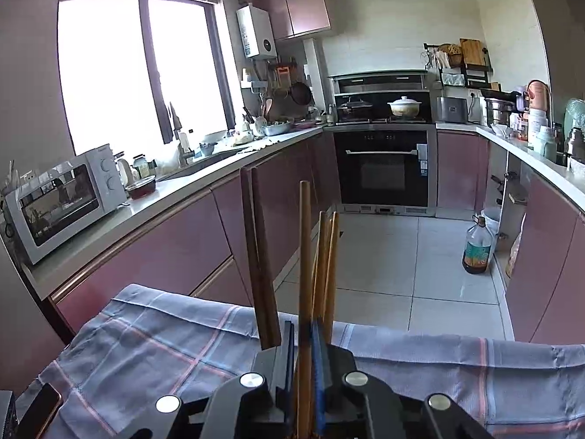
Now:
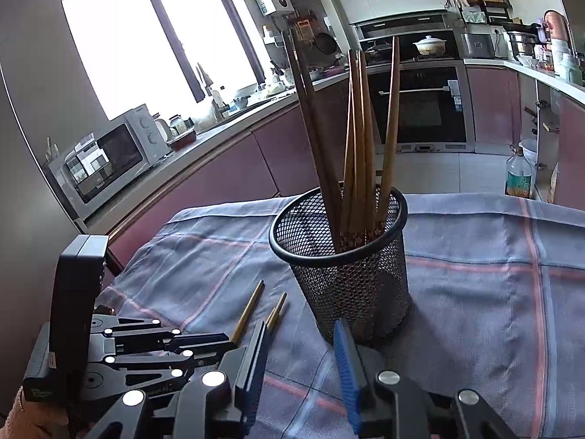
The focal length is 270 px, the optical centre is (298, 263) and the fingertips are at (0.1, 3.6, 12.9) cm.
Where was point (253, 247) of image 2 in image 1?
[198, 367]
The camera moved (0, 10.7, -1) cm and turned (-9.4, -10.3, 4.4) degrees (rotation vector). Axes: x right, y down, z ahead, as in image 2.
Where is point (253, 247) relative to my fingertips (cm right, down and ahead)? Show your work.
Same point in image 1: (198, 367)
Lens distortion: too large to triangulate
Depth by eye ≈ 35.5 cm
Right of the camera = (x - centre x) · depth / focal length = (253 - 298) · 35.5 / 270 = -5.9 cm
Down from the camera = (y - centre y) · depth / focal length = (247 - 263) · 35.5 / 270 = -2.1 cm
Offset = (right, down, depth) - fingertips = (-5.9, -2.1, 35.5) - (0.1, 3.6, 12.9) = (-6.0, -5.7, 22.6) cm
If I closed now, would that point be between the fingertips? no
